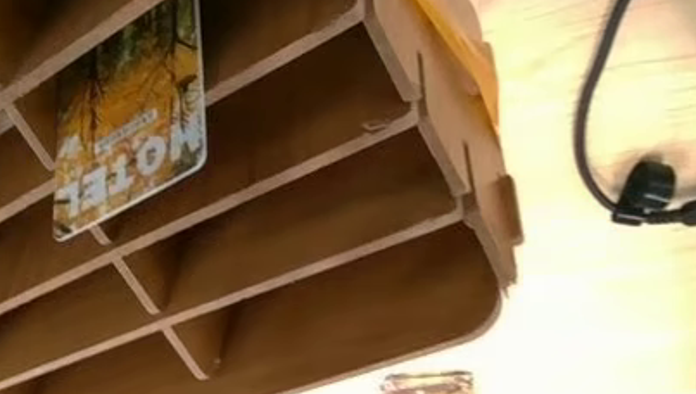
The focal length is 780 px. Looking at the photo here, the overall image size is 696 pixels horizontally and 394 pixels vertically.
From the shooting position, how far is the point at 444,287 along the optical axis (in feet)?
0.722

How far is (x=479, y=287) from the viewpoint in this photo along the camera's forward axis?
213mm

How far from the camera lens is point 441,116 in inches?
7.61

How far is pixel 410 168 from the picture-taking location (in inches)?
8.33

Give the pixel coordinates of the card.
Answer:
(133, 120)
